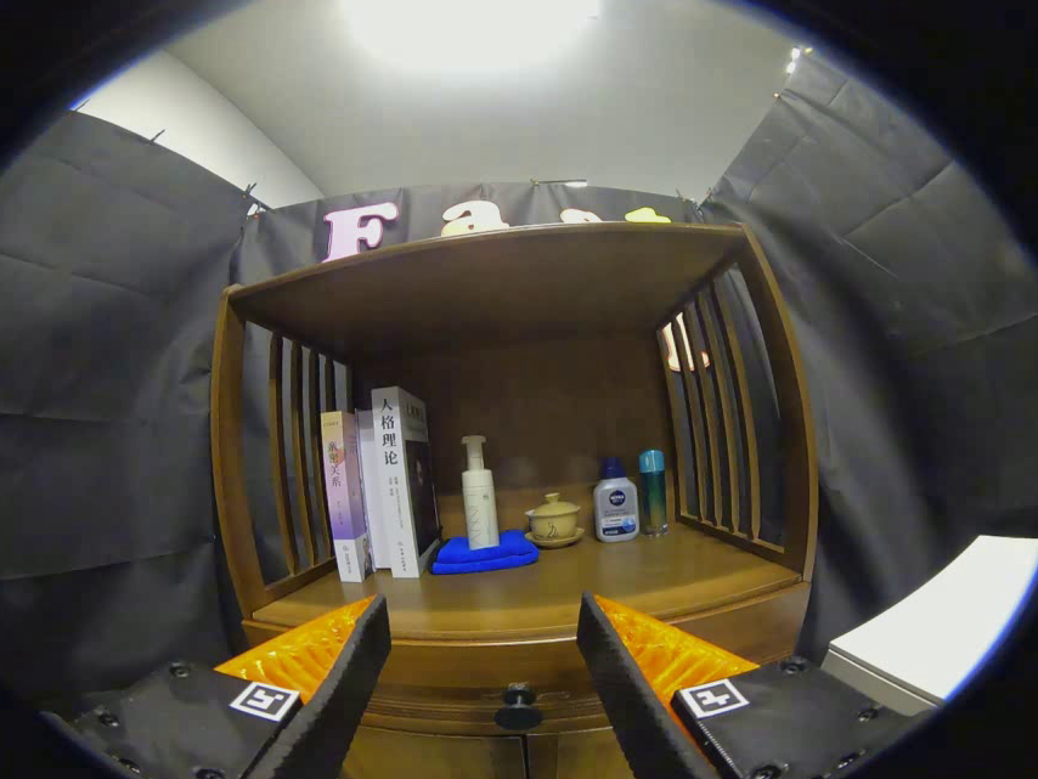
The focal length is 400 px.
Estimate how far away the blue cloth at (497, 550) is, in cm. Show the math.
Physical span ≈ 12.2 cm
Edge pixels: (436, 558), (535, 546)
Span in pixels = √((535 − 436)² + (558 − 546)²) = 100 px
Distance = focal length × physical span ÷ span in pixels = 400 × 12.2 ÷ 100 = 48.8 cm
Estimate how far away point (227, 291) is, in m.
0.341
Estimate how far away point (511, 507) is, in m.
0.625
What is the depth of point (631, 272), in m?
0.396
